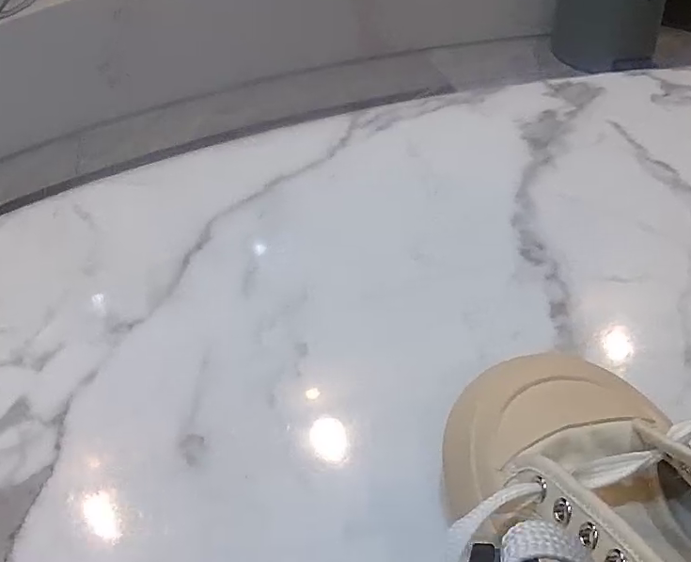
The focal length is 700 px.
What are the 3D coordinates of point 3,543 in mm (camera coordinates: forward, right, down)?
(312, -182, 122)

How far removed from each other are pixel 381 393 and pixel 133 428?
134mm

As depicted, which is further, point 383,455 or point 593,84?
point 593,84

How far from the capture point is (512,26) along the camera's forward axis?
5.189ft

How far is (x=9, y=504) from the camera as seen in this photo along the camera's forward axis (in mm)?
329

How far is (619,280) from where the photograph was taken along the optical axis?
0.405 meters

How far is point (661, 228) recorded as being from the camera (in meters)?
0.439

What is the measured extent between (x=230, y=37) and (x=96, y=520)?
4.266 feet

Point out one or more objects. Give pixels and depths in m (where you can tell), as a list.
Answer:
- marble worktop (212, 330): 0.403 m
- white shoelace (526, 542)
- cream shoe (569, 443): 0.253 m

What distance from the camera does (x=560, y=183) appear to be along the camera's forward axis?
0.483 meters

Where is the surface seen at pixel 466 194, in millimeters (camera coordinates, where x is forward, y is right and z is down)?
(477, 82, -60)

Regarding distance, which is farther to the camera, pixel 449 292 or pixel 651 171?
pixel 651 171

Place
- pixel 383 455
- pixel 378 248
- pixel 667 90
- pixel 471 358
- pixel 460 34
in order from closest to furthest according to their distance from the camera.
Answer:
pixel 383 455
pixel 471 358
pixel 378 248
pixel 667 90
pixel 460 34

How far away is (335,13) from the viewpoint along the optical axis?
147.2 centimetres

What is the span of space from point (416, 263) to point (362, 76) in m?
1.189

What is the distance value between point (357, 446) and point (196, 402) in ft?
0.303

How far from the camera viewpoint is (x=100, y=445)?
13.81 inches

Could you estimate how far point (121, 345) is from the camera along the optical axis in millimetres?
403
